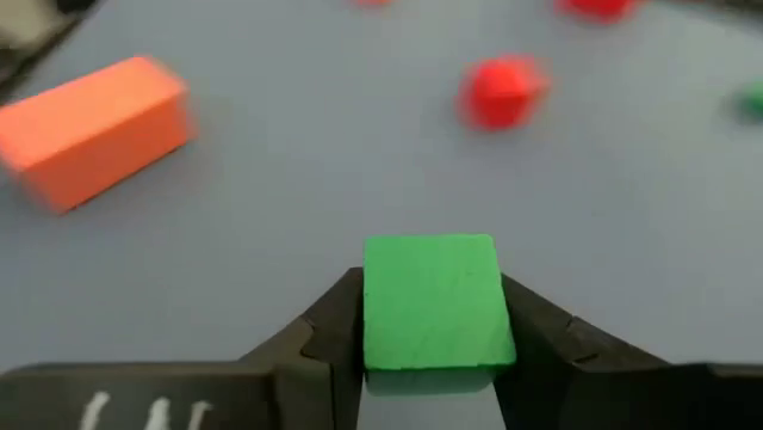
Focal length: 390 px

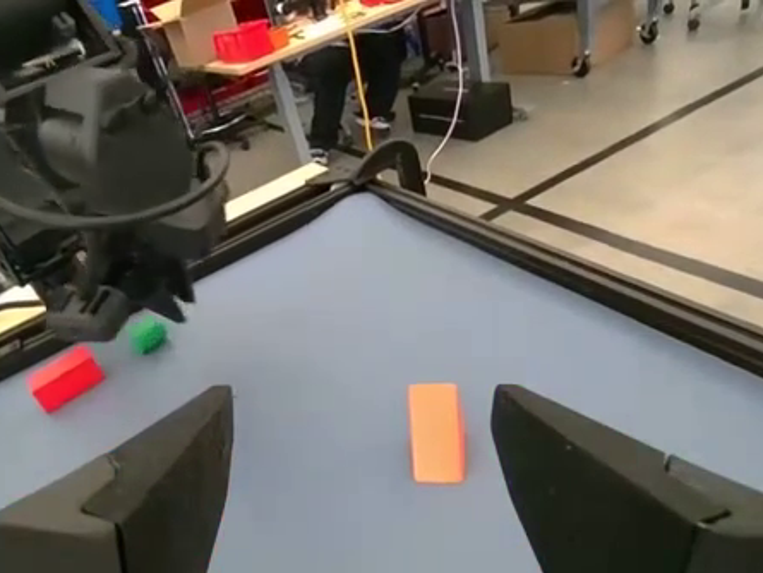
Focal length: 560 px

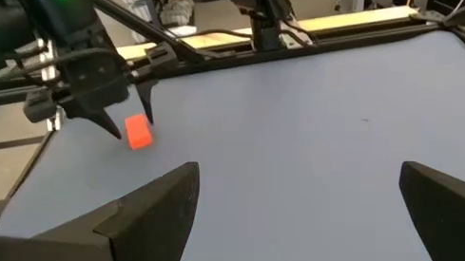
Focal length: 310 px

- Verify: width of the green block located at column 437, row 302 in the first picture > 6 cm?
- No.
